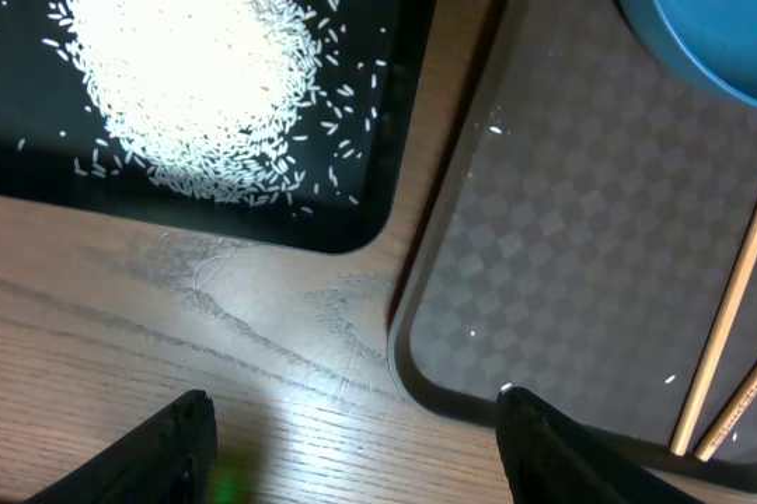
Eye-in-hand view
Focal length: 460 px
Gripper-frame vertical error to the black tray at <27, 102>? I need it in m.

Shift 0.042 m up.

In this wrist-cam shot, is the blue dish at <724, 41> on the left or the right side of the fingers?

That's right.

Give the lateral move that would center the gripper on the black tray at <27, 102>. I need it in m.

0.157 m to the left or so.

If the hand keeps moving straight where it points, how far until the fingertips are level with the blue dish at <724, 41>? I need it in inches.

Something like 7.5 in.

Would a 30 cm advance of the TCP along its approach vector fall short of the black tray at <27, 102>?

no

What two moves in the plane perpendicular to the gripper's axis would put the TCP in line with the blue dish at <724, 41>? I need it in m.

It's 0.194 m to the right and 0.068 m up in the gripper's frame.

